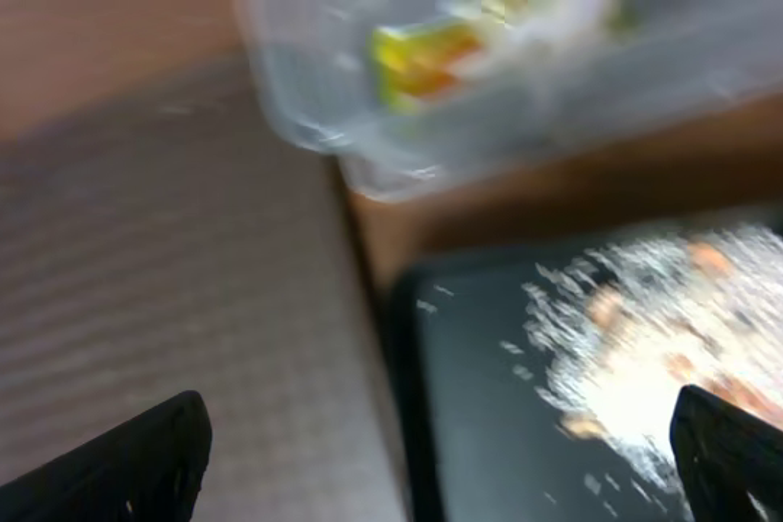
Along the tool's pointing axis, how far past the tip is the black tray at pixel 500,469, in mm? approximately 113mm
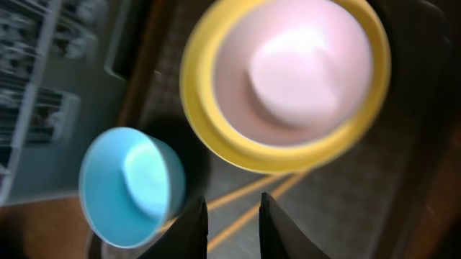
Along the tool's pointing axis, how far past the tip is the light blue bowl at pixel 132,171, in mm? approximately 169mm
